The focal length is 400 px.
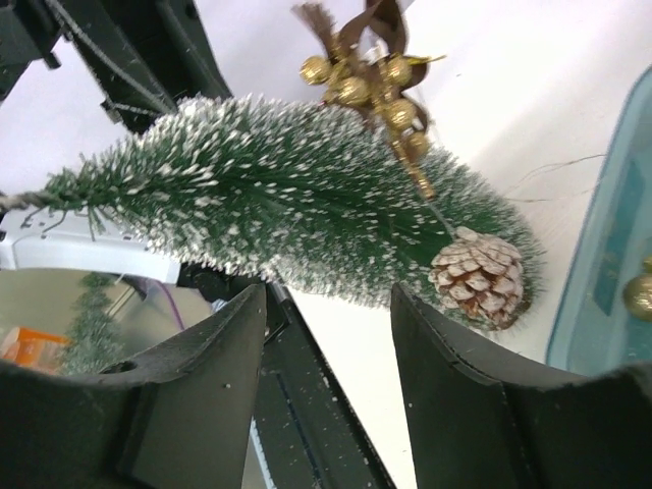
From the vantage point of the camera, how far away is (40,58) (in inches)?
11.66

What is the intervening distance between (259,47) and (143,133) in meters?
0.52

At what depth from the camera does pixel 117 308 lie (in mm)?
864

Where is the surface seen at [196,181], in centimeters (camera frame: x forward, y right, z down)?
(16.3, -5.5, -2.7)

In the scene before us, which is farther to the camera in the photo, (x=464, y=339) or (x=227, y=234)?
(x=227, y=234)

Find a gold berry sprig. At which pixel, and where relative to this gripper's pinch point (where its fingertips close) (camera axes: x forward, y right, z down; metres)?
(367,82), offset (0.043, 0.019, -0.097)

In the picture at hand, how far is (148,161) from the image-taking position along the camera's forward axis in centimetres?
15.6

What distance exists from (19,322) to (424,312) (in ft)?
3.24

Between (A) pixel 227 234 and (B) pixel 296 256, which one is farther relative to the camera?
(B) pixel 296 256

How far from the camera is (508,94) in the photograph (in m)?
0.51

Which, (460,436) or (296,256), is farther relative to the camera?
(296,256)

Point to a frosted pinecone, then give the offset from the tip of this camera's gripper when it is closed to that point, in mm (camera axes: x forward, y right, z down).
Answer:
[477,275], offset (104, 95, 1)

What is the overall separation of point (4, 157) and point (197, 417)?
799 millimetres

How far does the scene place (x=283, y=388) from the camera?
0.52 meters

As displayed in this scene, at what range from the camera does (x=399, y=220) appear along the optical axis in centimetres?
23.2

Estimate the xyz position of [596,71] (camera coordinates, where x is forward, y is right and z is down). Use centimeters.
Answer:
(45.1, 30.5, -20.0)

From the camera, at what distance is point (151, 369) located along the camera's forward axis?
7.3cm

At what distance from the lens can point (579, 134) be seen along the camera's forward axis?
42.8cm

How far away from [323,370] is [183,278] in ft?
0.72
